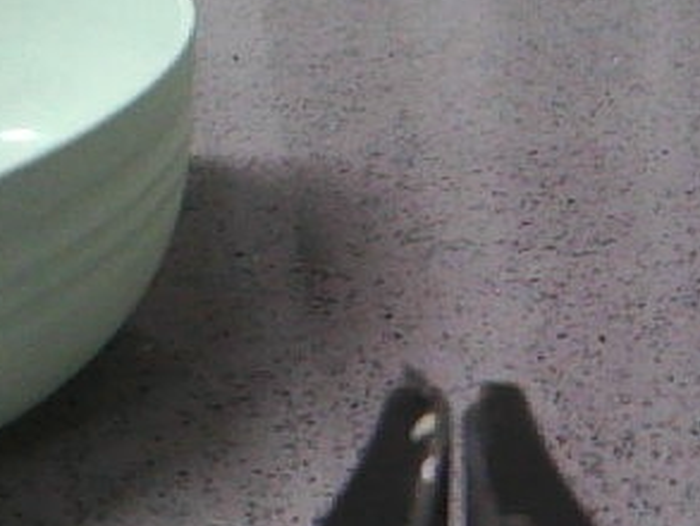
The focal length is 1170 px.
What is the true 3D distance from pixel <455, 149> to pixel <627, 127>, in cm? Around 6.6 centimeters.
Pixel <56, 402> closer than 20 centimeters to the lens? No
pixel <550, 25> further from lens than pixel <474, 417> Yes
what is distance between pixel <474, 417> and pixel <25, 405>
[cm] Around 20.3 centimeters, point to point.
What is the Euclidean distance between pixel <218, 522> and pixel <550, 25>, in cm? Just about 32.6 centimeters.
